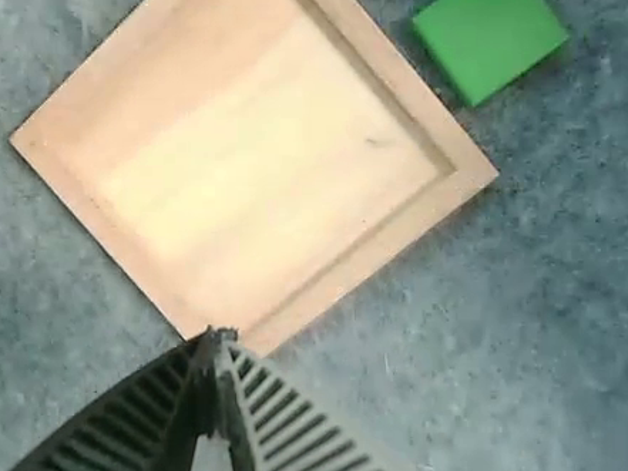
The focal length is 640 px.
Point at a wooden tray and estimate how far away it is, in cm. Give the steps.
Location: (248, 141)
Endpoints: (133, 12), (361, 281)
Span in the image = sqrt((361 - 133)^2 + (281 - 12)^2) = 353 px
True span ≈ 12.0 cm
Depth = focal length * true span / span in the image = 640 * 12.0 / 353 = 21.8 cm
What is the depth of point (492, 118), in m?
0.216
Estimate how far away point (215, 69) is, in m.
0.223
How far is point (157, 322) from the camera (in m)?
0.244
